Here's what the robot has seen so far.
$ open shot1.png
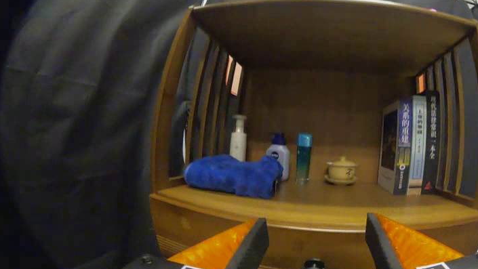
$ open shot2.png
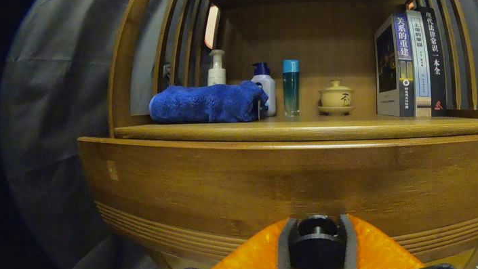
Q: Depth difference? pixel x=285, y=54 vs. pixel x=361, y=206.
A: about 421 mm
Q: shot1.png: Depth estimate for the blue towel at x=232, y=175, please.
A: about 411 mm
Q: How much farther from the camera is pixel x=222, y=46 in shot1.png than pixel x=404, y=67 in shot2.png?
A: 248 mm
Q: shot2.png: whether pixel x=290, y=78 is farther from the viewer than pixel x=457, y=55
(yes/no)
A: yes
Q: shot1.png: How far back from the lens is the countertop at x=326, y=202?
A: about 370 mm
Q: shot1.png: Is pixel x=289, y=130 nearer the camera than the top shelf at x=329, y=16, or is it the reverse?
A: the top shelf at x=329, y=16
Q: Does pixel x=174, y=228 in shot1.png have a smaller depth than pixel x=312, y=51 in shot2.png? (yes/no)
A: yes
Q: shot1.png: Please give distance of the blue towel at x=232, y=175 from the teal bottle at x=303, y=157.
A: about 259 mm
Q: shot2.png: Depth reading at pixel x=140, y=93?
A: about 1088 mm
